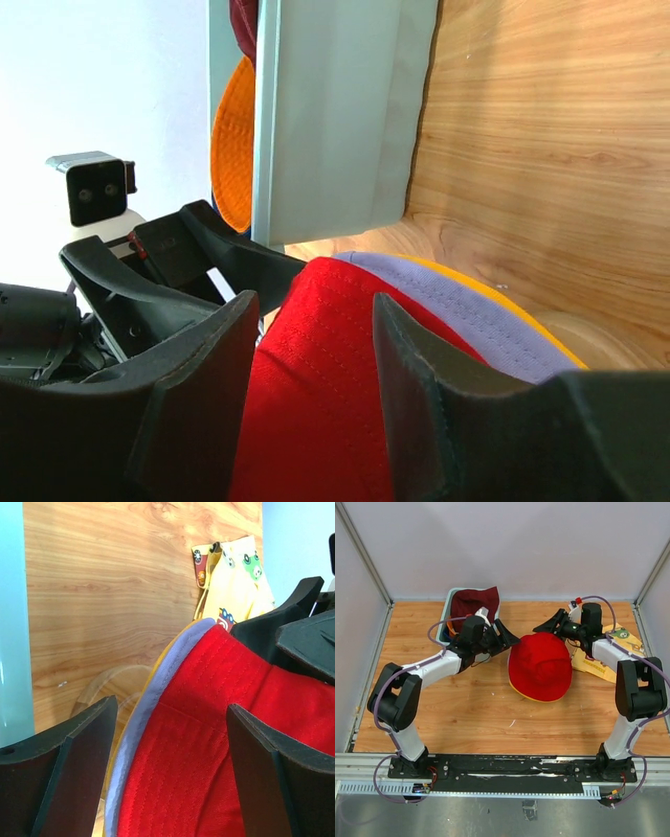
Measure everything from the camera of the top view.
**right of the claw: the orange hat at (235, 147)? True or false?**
False.

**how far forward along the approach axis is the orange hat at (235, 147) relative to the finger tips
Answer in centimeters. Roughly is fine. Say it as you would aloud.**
Twenty-eight centimetres.

